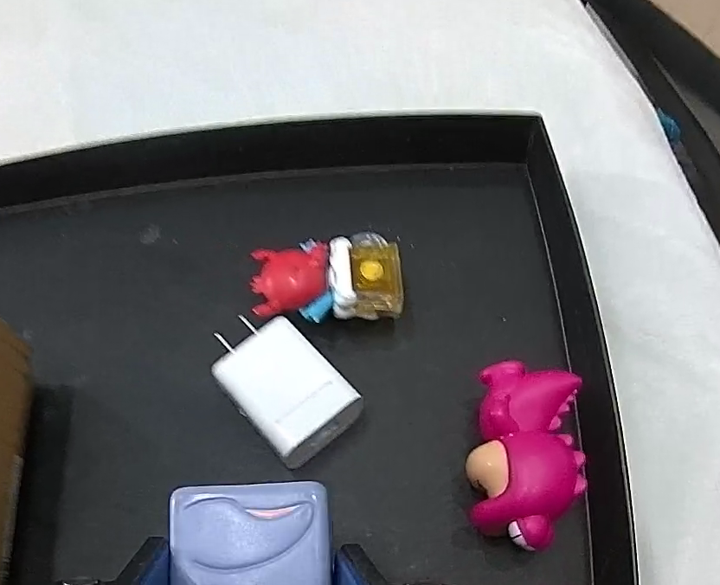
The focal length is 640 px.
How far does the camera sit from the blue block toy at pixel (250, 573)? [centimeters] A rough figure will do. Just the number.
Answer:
12
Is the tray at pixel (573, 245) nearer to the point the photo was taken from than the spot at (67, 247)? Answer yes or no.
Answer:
Yes.
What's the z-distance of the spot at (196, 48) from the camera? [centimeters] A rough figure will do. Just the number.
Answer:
39
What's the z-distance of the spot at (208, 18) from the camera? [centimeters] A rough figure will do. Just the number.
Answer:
41
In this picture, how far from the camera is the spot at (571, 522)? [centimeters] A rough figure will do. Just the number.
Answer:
22
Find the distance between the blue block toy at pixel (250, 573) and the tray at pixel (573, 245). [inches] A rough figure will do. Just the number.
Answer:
8
